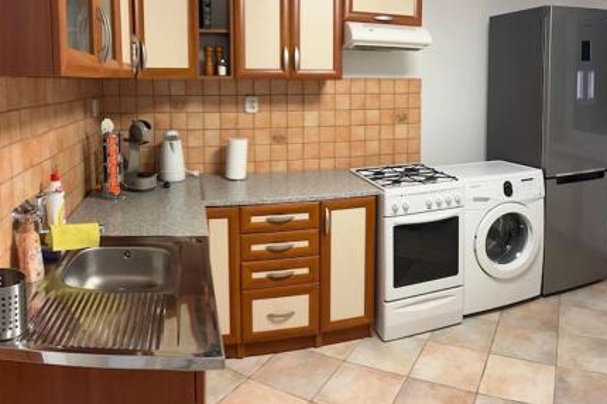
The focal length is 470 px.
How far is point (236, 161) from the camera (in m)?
2.549
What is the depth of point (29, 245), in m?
1.239
